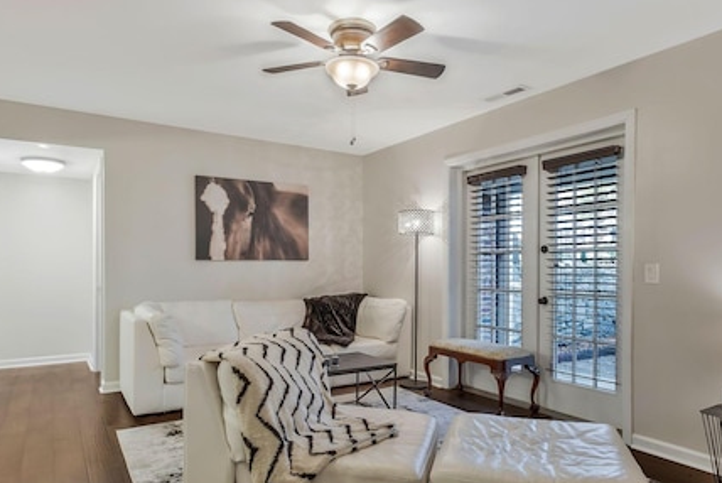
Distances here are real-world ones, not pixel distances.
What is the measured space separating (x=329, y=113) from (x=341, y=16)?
5.62 ft

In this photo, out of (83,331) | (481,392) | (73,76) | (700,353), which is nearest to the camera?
(700,353)

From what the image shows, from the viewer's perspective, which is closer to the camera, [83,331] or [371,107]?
[371,107]

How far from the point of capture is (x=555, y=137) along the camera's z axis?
3.74m

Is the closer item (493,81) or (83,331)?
(493,81)

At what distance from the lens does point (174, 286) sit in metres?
4.80

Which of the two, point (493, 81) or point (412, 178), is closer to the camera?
point (493, 81)

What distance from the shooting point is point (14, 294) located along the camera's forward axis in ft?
18.6

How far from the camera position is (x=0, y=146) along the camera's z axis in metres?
4.36

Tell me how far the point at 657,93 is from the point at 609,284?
4.17 ft

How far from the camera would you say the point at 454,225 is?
471cm

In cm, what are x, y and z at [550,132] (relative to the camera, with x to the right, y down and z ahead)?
(142, -81, 377)

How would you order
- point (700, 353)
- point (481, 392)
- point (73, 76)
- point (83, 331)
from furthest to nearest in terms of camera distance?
1. point (83, 331)
2. point (481, 392)
3. point (73, 76)
4. point (700, 353)

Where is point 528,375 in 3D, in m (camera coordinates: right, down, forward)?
(1.38, 1.10, 4.05)

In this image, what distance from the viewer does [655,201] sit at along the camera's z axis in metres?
3.12

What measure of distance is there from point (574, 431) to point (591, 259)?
1775mm

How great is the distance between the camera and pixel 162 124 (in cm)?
477

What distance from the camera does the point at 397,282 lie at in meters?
5.29

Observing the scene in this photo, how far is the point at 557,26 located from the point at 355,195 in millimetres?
3349

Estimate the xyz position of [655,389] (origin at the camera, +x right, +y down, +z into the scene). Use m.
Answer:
(1.84, 0.92, 3.06)

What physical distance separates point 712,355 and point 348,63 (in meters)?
2.59

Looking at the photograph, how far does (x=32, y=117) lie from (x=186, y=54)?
1949mm

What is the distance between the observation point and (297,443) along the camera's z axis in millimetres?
1989
